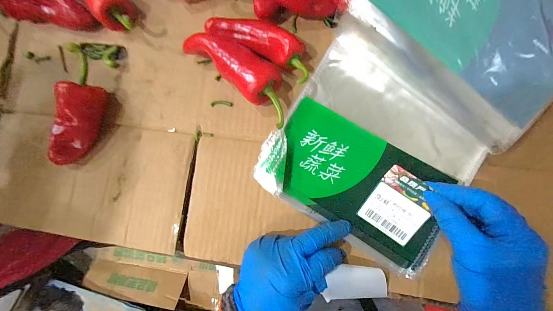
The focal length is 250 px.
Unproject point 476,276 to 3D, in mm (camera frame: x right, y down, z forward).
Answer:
(171, 103, 215)

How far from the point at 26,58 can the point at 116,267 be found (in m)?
1.154

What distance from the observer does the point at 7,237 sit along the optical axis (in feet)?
1.411

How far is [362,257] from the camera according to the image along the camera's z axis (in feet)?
0.914

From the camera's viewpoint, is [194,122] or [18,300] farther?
[18,300]

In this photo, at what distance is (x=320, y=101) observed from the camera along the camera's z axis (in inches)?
11.51

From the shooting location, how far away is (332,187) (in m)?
0.285

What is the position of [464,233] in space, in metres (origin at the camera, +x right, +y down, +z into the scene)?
(0.168, 0.070, 0.223)

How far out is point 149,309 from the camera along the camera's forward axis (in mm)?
1076

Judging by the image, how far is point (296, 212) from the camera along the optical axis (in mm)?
292

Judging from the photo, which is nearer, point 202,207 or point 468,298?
point 468,298

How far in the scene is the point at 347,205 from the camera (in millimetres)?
282

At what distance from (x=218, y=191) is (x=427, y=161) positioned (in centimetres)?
24.3

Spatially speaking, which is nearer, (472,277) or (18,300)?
(472,277)

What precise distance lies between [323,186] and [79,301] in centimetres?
133.5

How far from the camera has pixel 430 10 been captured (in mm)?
223

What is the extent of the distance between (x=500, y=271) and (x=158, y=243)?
1.113 feet

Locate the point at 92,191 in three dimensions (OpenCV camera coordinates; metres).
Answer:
(-0.235, 0.046, 0.320)

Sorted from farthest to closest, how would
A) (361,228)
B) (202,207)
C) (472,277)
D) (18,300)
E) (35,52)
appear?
(18,300) > (35,52) > (202,207) > (361,228) > (472,277)

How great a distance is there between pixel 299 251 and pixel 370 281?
0.089 metres

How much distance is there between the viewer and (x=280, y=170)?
0.279m

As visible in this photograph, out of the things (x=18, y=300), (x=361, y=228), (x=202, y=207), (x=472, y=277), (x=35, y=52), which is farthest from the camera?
(x=18, y=300)
